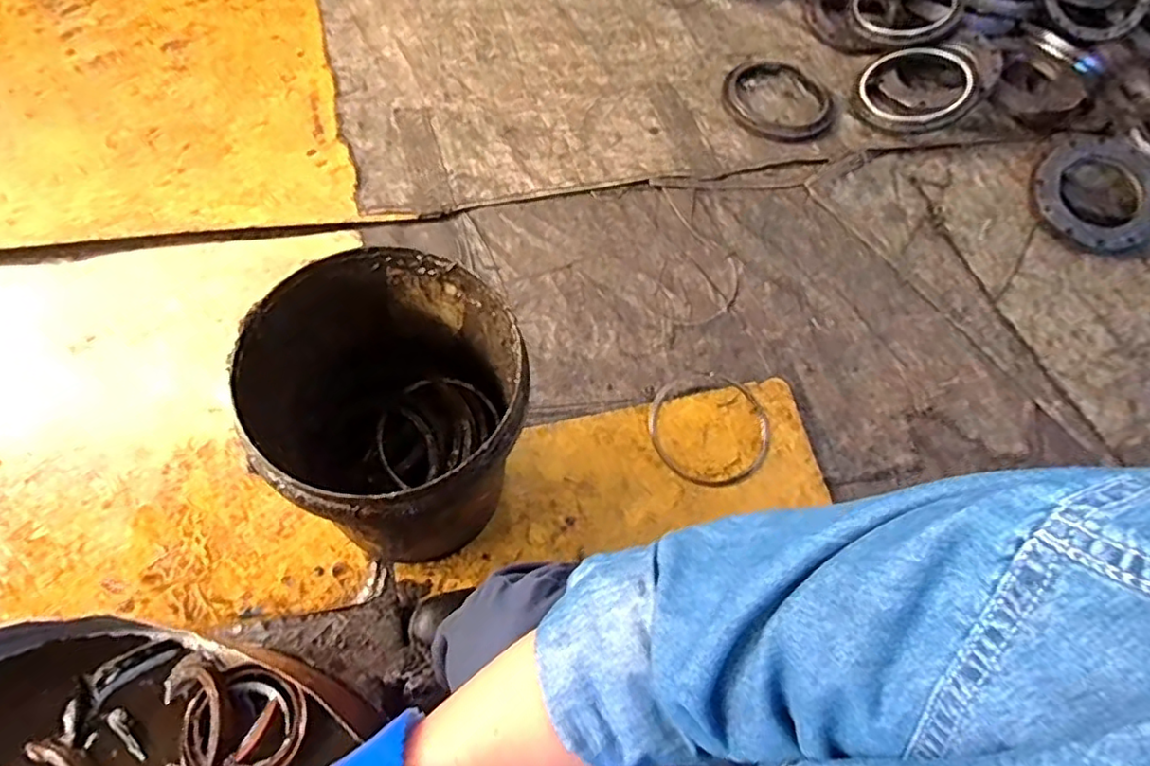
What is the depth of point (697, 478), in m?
0.93
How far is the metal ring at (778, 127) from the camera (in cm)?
117.8
